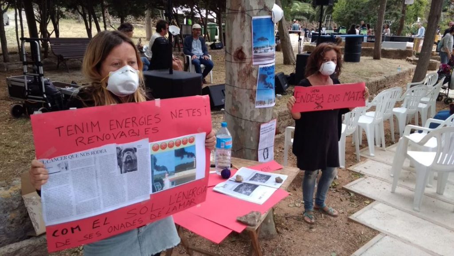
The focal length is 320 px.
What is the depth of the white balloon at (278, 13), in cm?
257.7
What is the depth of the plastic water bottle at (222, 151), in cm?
235.5
